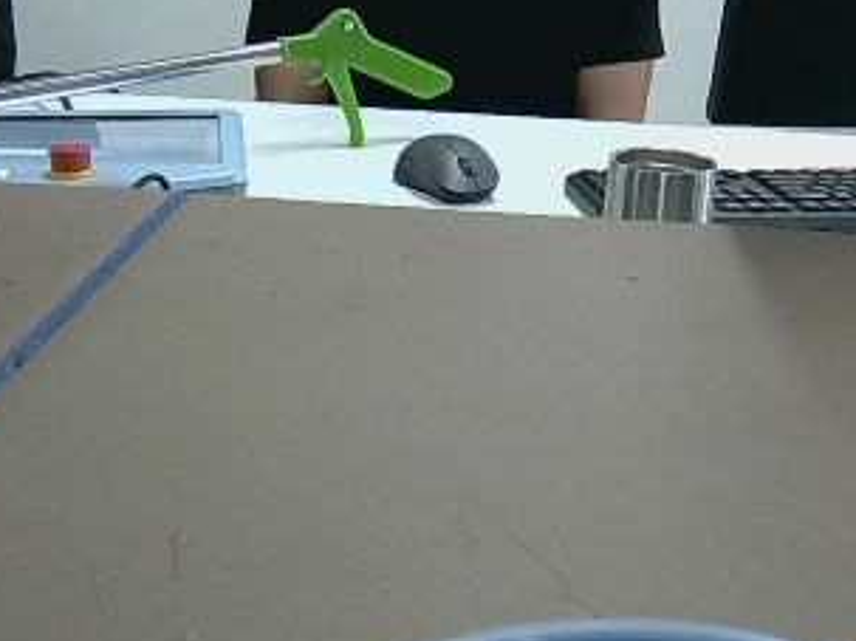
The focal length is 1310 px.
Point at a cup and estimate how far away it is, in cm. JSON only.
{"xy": [656, 187], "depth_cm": 68.0}
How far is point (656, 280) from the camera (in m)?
0.576
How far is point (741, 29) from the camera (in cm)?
68.9
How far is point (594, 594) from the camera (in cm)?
34.1
